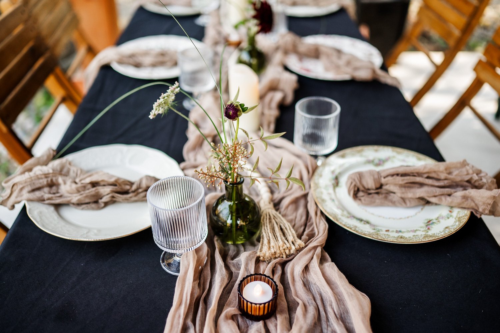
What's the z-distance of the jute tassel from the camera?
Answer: 992 mm.
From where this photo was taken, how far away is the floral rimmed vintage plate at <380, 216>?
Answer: 1023 mm.
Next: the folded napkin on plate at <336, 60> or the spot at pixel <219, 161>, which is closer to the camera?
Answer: The spot at pixel <219, 161>.
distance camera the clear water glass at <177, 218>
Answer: 895 mm.
